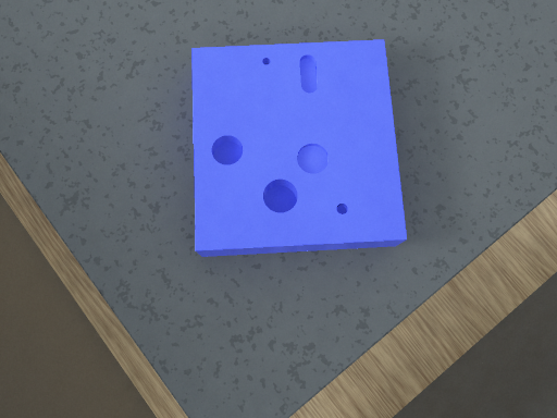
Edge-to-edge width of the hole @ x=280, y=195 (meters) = 0.034
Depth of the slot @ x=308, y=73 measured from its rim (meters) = 0.007
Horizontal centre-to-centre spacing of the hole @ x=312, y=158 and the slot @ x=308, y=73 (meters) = 0.091
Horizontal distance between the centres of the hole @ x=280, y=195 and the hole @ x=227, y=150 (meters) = 0.070
